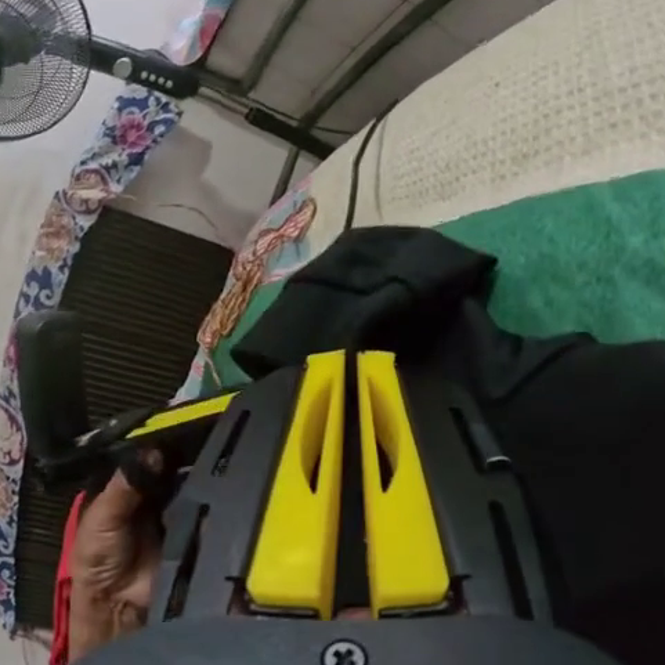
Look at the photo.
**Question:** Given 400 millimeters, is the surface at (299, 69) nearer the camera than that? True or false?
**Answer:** false

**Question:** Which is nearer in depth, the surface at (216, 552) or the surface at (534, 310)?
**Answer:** the surface at (216, 552)

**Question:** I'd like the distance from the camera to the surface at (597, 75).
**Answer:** 180 millimeters

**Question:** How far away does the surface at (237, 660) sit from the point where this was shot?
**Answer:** 41 millimeters

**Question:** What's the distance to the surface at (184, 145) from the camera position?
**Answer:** 1145 millimeters

